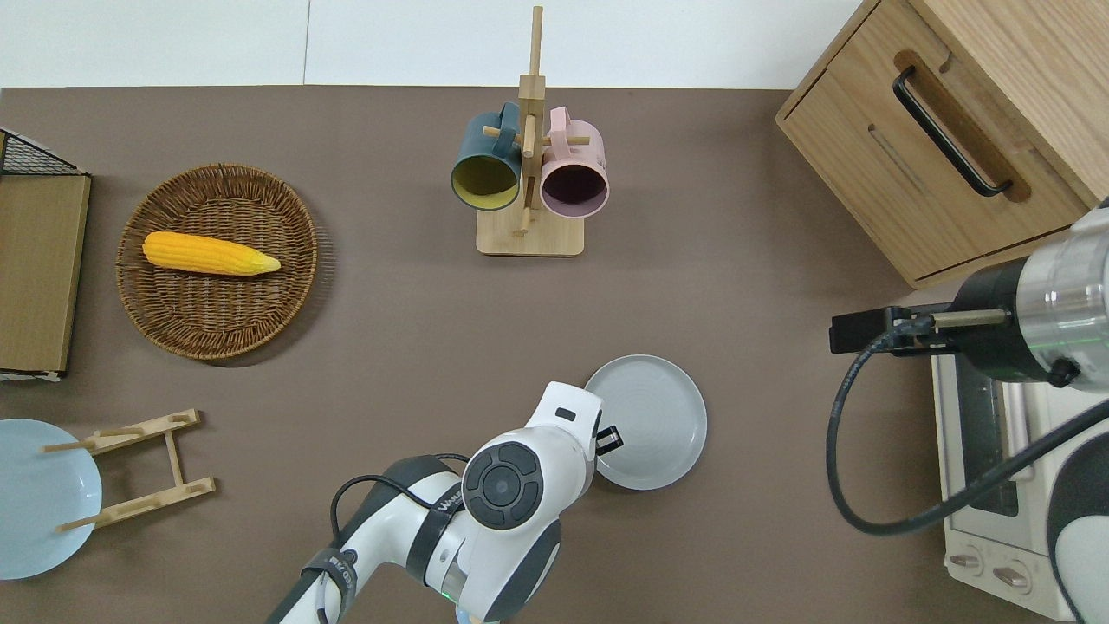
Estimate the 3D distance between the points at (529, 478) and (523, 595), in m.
0.115
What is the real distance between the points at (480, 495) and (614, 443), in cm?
27.9
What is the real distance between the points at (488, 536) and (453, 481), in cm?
9.6
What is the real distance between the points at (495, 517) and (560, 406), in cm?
17.6
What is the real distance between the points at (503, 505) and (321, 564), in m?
0.154
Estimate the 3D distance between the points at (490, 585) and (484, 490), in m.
0.089
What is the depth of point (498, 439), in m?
0.515
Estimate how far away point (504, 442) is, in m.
0.509
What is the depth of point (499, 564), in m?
0.507
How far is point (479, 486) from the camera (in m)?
0.495
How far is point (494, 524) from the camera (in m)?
0.486
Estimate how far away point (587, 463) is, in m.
0.614
